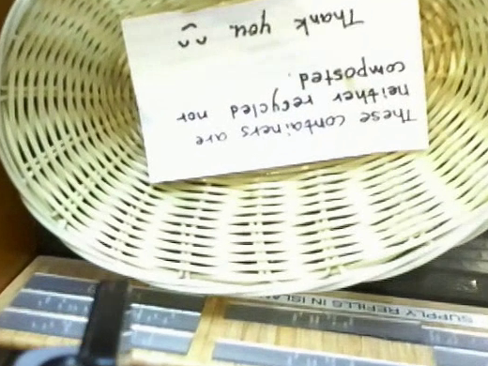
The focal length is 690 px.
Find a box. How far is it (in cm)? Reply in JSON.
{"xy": [312, 341], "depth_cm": 29.9}
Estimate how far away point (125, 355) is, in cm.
14.4
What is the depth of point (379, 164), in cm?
30.9
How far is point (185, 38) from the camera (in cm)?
30.7
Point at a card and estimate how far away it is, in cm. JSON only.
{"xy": [280, 73], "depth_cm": 30.5}
